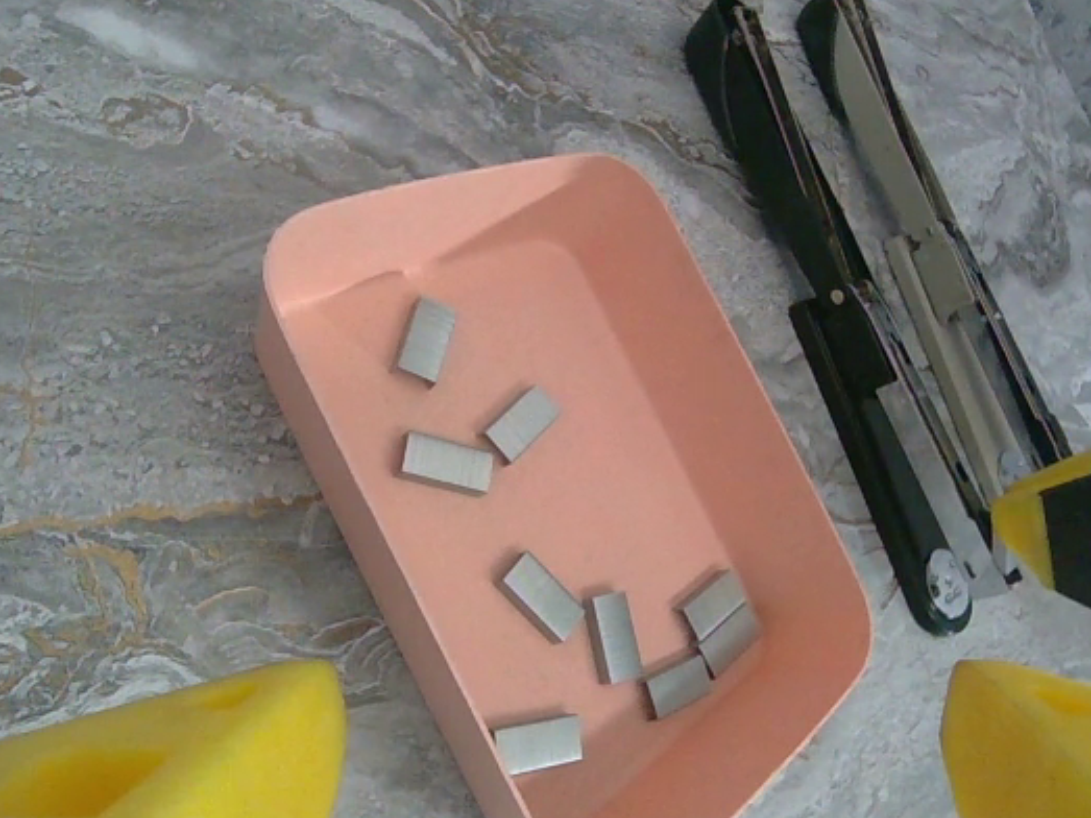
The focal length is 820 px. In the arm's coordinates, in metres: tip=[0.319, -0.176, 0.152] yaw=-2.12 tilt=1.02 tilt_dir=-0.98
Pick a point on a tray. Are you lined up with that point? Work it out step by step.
Tray: at (666, 480)
Spot straight below the gripper: (328, 745)
Error right in the image ≈ 0.100 m
Error up in the image ≈ 0.087 m
Image right, in the arm's axes = (cos(yaw), sin(yaw)) = (cos(-2.12), sin(-2.12)) = (-0.522, -0.853)
Image up, in the arm's axes = (-sin(yaw), cos(yaw)) = (0.853, -0.522)
Move = error right × image right + error up × image up = 0.100 × (-0.522, -0.853) + 0.087 × (0.853, -0.522) = (0.022, -0.131) m
Goal = tip + move = (0.319, -0.176) + (0.022, -0.131) = (0.341, -0.307) m
Distance to move = √(0.022² + (-0.131)²) = 0.133 m
Lined up (within 0.02 m)? 0.133 ≥ 0.02, so no
